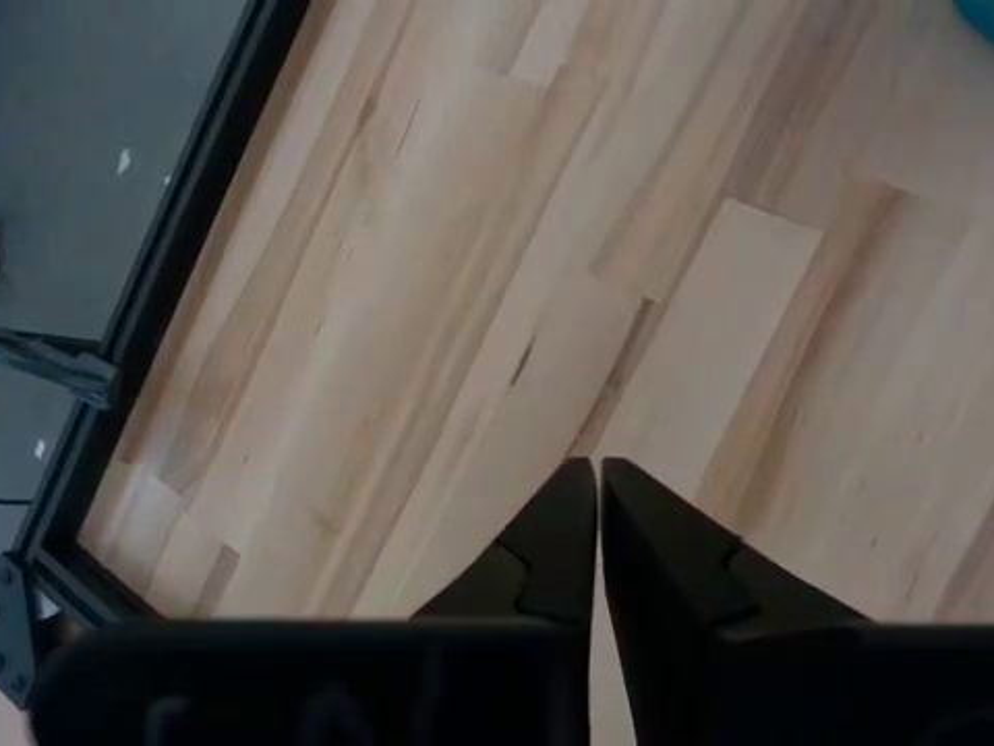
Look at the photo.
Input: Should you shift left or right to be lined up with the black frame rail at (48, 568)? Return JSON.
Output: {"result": "left"}
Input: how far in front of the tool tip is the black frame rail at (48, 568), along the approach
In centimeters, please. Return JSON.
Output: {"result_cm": 21.1}
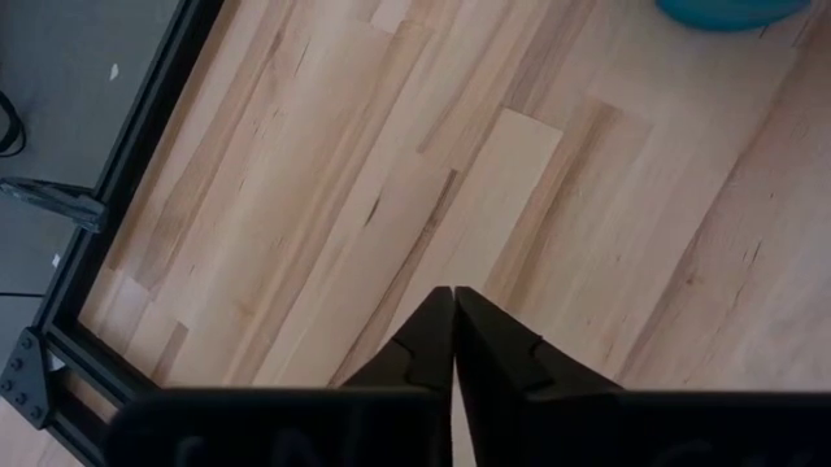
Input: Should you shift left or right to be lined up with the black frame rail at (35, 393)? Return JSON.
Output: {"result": "left"}
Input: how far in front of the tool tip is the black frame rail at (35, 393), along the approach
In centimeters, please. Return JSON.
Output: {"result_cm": 18.0}
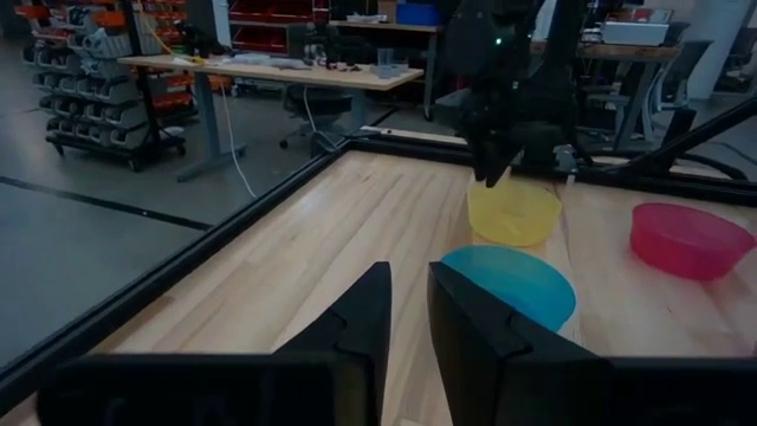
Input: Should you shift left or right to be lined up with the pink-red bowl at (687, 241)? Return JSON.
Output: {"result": "right"}
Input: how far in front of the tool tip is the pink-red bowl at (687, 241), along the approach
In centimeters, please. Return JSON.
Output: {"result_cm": 28.7}
